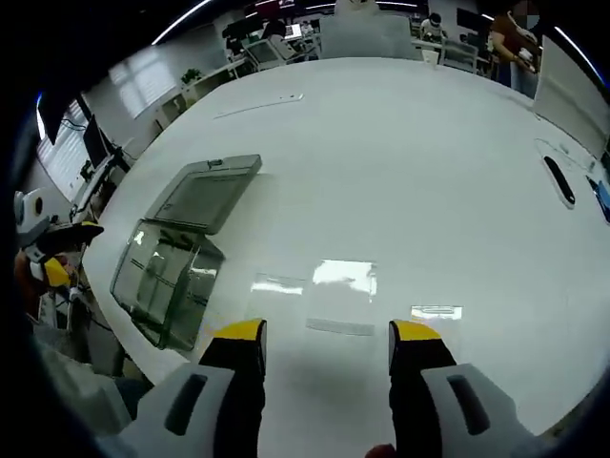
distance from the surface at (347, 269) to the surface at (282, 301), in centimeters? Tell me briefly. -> Best guess: 6.1 cm.
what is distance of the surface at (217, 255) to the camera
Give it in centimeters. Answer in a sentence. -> Its depth is about 18.3 cm.
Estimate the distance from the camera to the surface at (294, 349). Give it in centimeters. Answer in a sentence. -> The depth is 13.7 cm.
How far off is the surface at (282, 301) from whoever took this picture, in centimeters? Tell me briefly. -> Roughly 16.0 cm.
